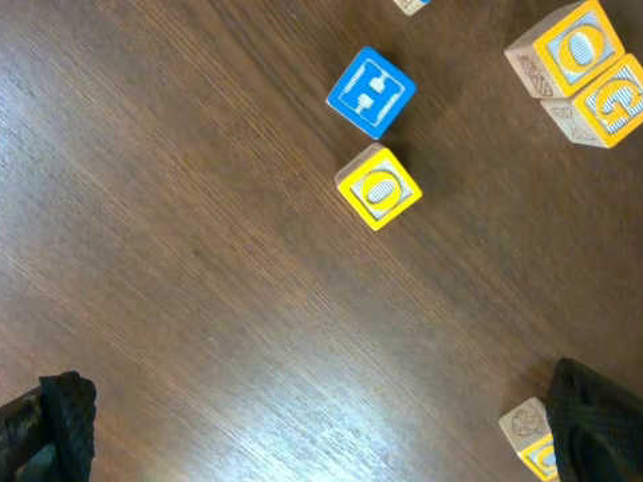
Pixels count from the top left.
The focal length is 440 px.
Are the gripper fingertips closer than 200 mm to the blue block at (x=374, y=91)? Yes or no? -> yes
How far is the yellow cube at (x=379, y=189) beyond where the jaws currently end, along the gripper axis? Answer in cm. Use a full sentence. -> The approach depth from the fingertips to the yellow cube at (x=379, y=189) is about 12.9 cm.
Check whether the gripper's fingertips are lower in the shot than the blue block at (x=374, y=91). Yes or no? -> Yes.
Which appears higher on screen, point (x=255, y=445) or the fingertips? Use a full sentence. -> The fingertips are higher in the image.
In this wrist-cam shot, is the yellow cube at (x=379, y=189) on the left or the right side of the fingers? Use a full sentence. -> To center on the yellow cube at (x=379, y=189), the arm must translate right.
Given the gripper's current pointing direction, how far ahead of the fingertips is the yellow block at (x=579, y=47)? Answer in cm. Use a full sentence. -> Depth-wise, along the approach, the yellow block at (x=579, y=47) lies in front of the fingers by 13.5 cm.
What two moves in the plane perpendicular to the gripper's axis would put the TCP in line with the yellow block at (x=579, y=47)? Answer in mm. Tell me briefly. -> The gripper should go 119 mm right and 66 mm up.
